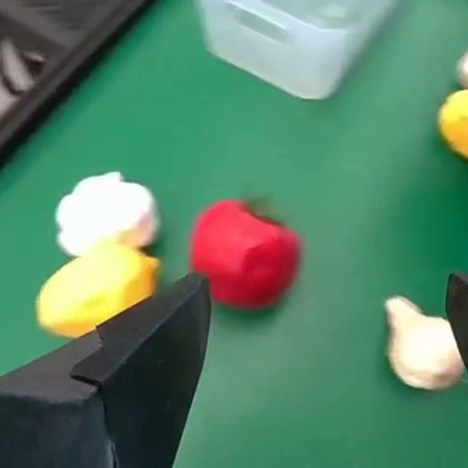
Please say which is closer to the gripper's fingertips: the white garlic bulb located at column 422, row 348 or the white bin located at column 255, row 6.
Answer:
the white garlic bulb
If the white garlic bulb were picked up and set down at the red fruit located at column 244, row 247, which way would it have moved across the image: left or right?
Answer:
left
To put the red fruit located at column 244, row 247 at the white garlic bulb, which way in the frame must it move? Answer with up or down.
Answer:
down
